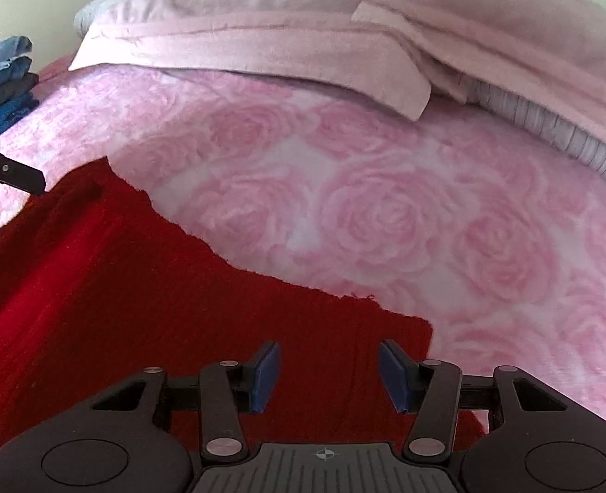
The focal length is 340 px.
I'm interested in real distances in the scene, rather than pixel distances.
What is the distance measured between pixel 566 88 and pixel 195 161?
43.5cm

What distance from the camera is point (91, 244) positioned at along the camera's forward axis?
0.226 m

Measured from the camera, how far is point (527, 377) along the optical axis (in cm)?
7.7

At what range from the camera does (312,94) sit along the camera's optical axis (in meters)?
0.434

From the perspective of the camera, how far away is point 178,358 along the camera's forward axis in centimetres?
17.3

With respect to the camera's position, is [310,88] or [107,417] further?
[310,88]

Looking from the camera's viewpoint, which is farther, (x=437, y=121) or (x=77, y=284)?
(x=437, y=121)

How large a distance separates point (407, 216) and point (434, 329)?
0.349 feet

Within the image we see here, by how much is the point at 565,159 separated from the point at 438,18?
0.249 meters

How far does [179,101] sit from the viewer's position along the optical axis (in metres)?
0.442

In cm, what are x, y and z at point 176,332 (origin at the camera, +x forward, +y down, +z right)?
(19.4, 4.9, -7.5)

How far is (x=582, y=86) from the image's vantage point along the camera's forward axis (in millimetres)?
285

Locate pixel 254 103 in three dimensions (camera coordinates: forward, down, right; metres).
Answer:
(0.421, -0.183, -0.063)

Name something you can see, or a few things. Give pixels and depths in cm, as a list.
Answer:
- pink rose-patterned bedspread (419,203): 29.9 cm
- red knitted sweater (150,296): 20.9 cm

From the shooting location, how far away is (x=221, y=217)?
0.939 ft

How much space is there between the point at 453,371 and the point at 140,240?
0.714 feet

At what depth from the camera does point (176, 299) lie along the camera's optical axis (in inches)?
8.24
